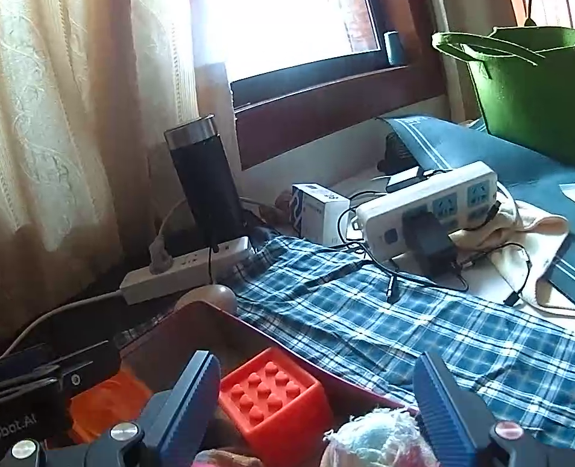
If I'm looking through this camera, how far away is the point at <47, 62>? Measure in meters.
About 0.388 m.
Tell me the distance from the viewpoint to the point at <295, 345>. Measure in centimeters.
About 30.8 cm.
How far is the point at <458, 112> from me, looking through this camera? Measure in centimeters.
About 103.2 cm.
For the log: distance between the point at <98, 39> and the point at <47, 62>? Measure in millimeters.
About 86 mm.
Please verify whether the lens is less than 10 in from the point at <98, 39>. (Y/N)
N.
